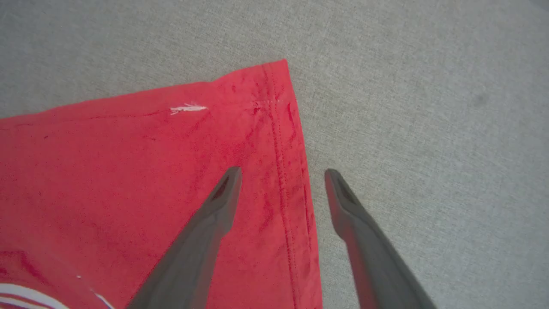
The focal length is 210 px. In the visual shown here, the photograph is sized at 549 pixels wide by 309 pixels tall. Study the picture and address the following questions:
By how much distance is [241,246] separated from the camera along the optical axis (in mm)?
149

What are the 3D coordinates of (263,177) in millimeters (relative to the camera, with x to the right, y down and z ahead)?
(-8, 17, 148)

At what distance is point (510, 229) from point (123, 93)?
0.329m

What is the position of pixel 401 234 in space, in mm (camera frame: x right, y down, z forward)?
(98, 63, 163)

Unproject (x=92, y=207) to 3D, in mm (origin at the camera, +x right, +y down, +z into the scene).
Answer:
(-126, 36, 142)

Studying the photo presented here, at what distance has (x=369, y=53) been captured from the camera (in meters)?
0.158

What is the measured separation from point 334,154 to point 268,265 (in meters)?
0.094

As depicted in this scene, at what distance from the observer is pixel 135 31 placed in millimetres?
144

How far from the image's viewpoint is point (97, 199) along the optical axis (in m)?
0.142

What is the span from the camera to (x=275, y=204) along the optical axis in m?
0.149

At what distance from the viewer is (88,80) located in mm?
143

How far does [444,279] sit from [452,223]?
1.87 inches

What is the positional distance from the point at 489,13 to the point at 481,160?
0.127 meters

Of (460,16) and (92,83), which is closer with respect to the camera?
(92,83)

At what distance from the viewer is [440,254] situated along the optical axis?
16.7 cm

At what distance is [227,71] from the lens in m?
0.150

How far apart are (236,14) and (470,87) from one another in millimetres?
193

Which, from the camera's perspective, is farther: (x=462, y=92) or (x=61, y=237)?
(x=462, y=92)

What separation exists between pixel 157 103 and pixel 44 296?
16.1cm

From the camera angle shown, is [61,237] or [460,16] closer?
[61,237]

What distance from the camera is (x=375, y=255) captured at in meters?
0.064
